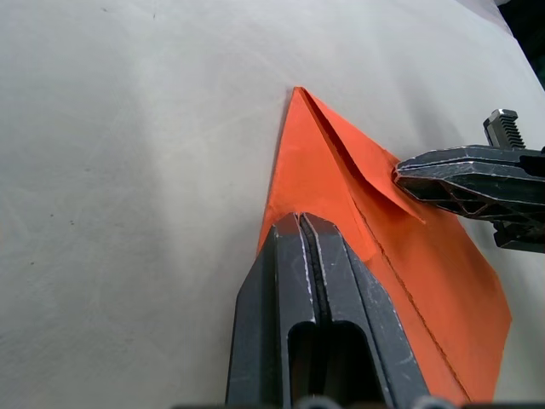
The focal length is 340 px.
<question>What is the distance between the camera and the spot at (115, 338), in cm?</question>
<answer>7.0 centimeters</answer>
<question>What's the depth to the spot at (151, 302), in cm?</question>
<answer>7.8 centimeters</answer>
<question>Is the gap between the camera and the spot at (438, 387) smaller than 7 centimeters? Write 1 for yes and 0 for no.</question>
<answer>0</answer>
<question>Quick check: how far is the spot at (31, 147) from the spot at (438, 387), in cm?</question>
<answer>14.5 centimeters</answer>
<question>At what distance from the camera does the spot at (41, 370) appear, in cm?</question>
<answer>6.2 centimeters</answer>
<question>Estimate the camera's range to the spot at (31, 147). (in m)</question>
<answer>0.074 meters</answer>
